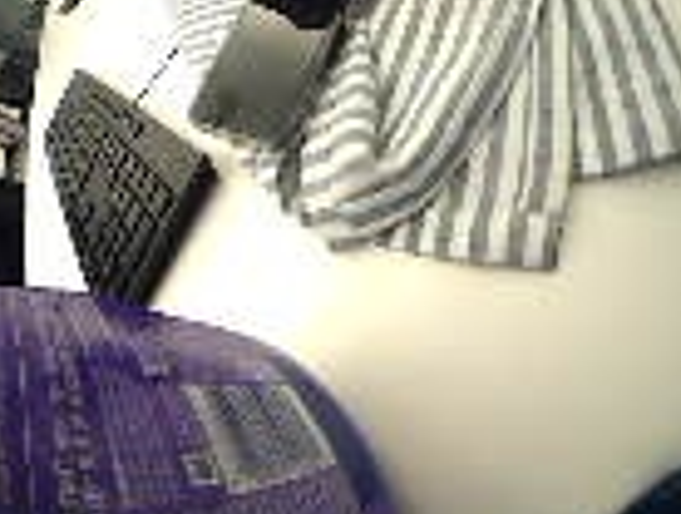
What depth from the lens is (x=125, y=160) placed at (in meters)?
0.250

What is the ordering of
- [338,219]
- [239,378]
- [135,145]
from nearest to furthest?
[239,378], [338,219], [135,145]

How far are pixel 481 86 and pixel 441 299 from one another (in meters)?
0.076

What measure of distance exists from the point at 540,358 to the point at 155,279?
0.204 meters

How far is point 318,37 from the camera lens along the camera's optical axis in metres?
0.164

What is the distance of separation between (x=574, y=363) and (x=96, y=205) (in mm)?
314

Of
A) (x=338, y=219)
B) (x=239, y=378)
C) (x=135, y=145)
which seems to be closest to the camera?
(x=239, y=378)

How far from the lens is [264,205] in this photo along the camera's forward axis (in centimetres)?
18.7

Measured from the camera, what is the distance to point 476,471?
114 mm

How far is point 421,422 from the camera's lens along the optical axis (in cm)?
12.9

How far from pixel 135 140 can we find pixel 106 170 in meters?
0.045

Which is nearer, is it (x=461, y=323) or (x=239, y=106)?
(x=461, y=323)

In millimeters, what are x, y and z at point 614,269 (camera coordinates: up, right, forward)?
(-6, 87, 109)

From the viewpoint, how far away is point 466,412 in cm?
12.1

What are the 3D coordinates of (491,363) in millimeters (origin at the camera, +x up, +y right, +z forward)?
(-35, 49, 122)

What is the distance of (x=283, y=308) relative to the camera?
0.555 feet

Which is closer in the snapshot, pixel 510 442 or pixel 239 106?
pixel 510 442

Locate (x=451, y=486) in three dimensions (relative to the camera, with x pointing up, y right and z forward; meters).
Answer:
(-0.076, 0.039, 0.117)

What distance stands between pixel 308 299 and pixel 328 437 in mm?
70

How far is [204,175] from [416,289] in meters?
0.140

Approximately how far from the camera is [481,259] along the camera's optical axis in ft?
0.414

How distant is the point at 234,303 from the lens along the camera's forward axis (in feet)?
0.602

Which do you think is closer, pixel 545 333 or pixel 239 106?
pixel 545 333
